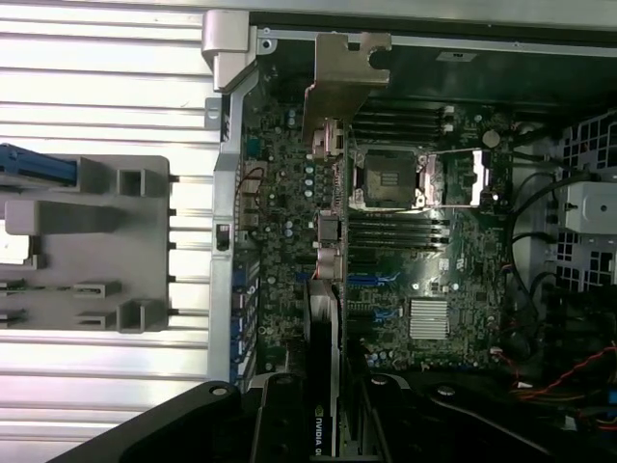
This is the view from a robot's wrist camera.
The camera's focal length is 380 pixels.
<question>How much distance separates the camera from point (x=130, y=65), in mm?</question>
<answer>Roughly 445 millimetres.</answer>
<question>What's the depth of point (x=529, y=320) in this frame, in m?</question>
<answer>Estimated at 0.430 metres.</answer>
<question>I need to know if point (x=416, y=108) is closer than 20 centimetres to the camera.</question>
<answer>No</answer>
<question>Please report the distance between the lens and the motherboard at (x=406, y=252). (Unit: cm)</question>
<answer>It's roughly 43.6 centimetres from the lens.</answer>
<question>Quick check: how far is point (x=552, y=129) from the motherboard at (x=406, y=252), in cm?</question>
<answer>My estimate is 23.0 centimetres.</answer>
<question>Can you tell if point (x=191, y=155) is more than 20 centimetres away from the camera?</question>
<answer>Yes</answer>
